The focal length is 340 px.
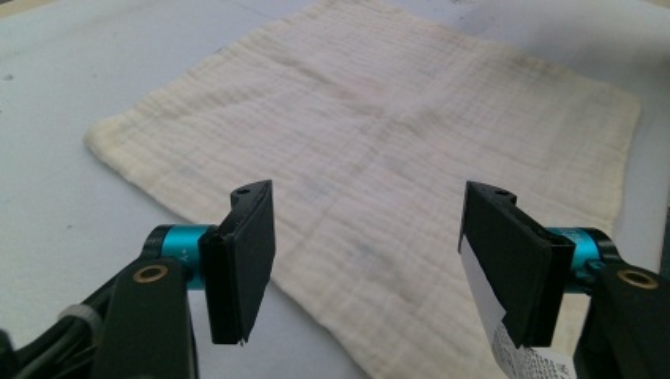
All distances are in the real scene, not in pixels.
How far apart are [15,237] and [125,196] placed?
0.053 m

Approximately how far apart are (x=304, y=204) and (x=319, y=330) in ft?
0.228

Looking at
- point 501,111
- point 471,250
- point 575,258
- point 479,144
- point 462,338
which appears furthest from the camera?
point 501,111

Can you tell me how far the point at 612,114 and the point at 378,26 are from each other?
208 millimetres

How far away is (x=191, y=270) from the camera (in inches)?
3.03

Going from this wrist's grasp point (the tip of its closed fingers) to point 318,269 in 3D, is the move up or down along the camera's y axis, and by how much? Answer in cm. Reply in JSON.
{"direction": "down", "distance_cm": 3.2}

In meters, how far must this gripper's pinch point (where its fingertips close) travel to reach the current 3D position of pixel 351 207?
0.082

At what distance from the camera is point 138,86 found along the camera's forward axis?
0.826 ft

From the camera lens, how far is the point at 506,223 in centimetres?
8.2

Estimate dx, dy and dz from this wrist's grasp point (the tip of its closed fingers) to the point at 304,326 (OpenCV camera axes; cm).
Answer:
(-2.4, 5.4, 4.1)

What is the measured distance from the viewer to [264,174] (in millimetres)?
207

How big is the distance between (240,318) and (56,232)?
0.520ft

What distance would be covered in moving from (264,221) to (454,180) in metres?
0.150

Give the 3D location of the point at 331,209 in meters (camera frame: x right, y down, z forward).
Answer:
(-0.002, 0.011, 0.194)

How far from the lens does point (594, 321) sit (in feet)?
0.219

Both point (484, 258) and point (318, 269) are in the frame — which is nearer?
point (484, 258)

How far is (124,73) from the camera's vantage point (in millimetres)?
260

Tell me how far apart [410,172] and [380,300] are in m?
0.085

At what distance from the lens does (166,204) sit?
190mm

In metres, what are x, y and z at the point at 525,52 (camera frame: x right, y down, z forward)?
(0.174, -0.125, 0.311)

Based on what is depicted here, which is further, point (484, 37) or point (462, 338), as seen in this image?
point (484, 37)

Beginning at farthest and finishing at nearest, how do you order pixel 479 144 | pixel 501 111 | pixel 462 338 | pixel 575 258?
pixel 501 111, pixel 479 144, pixel 462 338, pixel 575 258

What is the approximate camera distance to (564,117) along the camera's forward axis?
0.256m

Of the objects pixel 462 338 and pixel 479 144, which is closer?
pixel 462 338

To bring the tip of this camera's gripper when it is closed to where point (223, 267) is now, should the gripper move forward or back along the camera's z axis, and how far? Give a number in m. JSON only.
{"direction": "back", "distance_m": 0.041}

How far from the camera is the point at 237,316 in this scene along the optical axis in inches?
2.96

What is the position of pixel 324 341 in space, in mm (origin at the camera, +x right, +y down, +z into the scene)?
(-5, 67, 150)
